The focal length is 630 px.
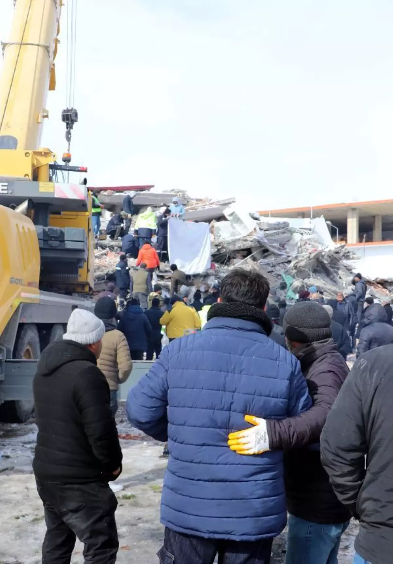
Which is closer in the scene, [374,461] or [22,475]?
[374,461]

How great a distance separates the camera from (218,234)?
71.8 ft

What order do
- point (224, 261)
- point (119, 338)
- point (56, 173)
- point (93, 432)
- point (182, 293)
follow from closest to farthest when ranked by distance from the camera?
point (93, 432) → point (119, 338) → point (56, 173) → point (182, 293) → point (224, 261)

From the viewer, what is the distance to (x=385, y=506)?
2.19 metres

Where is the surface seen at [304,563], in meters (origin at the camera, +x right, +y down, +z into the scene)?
(0.52, 1.34, 2.98)

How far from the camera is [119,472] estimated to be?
3467 millimetres

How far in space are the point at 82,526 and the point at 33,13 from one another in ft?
38.5

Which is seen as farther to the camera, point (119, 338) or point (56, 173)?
point (56, 173)

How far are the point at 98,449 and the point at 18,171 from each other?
23.7 ft

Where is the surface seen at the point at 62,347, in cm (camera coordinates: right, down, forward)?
(-73, 36, 340)

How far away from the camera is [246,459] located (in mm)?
2551

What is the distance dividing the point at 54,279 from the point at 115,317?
3.07 meters

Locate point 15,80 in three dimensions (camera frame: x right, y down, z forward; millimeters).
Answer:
(-3405, -3794, 11805)

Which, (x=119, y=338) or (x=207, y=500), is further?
(x=119, y=338)

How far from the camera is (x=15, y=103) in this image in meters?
11.5

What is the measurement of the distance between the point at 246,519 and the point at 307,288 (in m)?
17.0

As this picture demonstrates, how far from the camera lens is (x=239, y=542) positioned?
2553 millimetres

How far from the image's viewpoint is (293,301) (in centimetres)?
1855

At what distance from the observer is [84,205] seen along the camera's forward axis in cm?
955

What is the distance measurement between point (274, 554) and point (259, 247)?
17.6 metres

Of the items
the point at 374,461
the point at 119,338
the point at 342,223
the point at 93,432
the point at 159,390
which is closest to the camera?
the point at 374,461

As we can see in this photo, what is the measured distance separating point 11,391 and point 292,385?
494 cm

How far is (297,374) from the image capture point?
8.82 ft
